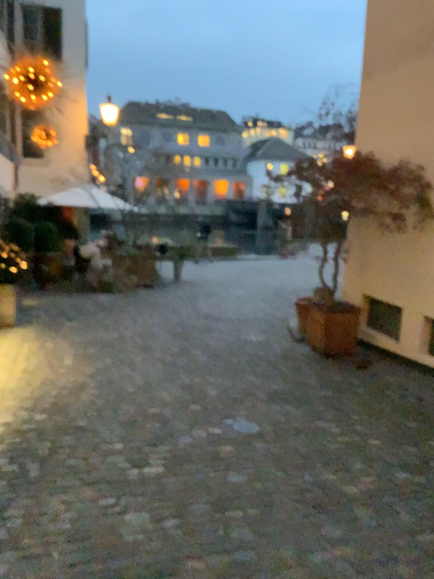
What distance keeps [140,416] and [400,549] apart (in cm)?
196

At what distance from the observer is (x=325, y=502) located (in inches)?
98.6

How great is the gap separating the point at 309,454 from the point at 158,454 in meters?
0.94

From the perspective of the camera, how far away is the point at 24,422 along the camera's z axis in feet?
10.9

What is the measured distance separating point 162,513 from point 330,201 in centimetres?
350

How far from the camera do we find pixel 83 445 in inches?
119

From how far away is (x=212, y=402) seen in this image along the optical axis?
12.8 ft

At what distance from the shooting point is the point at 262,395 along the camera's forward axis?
414cm

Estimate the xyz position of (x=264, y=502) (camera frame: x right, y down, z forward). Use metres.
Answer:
(0.24, 1.11, 2.47)

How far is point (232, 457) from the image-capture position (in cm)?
297

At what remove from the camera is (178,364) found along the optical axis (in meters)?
4.92

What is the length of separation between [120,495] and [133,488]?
93 millimetres

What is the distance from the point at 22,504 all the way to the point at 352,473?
5.90ft

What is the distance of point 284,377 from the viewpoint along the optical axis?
4.70 m

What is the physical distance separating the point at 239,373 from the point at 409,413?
5.17 ft

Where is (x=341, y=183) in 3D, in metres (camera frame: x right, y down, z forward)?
(1.27, -1.02, 4.97)

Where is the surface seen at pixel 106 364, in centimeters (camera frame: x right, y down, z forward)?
(-106, 78, 473)

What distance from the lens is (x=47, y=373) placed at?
4.40m
